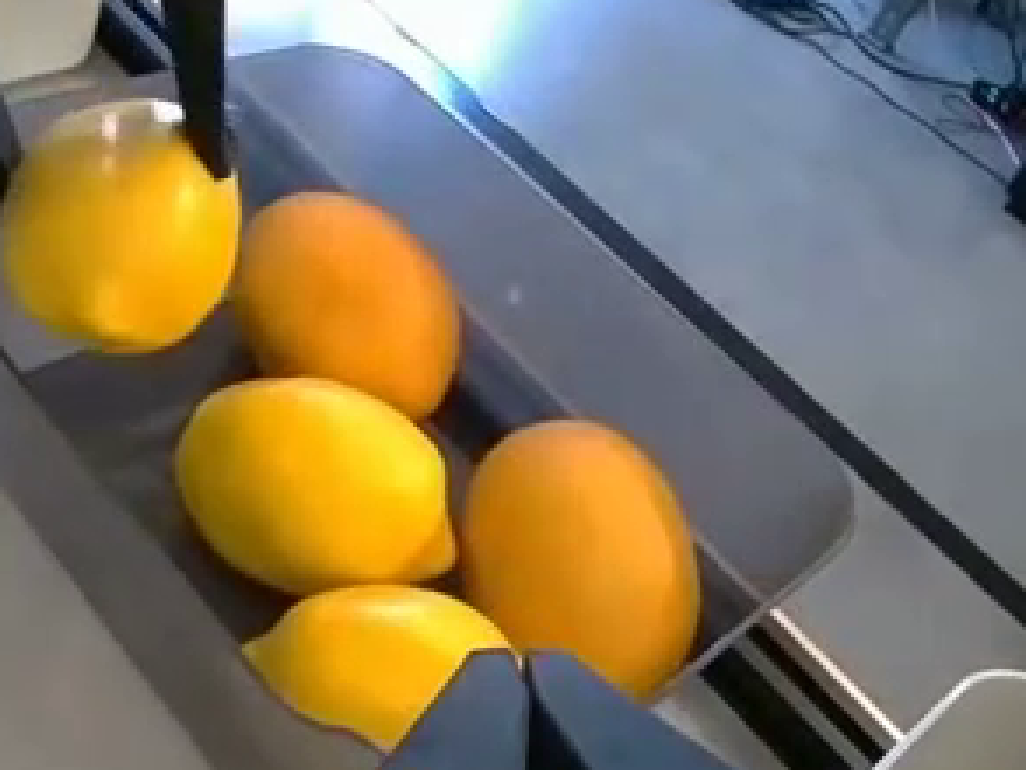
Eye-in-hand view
If the orange fruit at pixel <576, 540> is dragged toward the yellow fruit at pixel <117, 218>, which side of the orange fruit at pixel <576, 540> trails, left or right?
right
After rotating the frame by 180°, which direction from the orange fruit at pixel <576, 540>, right or left, would you look to find the yellow fruit at pixel <117, 218>?
right
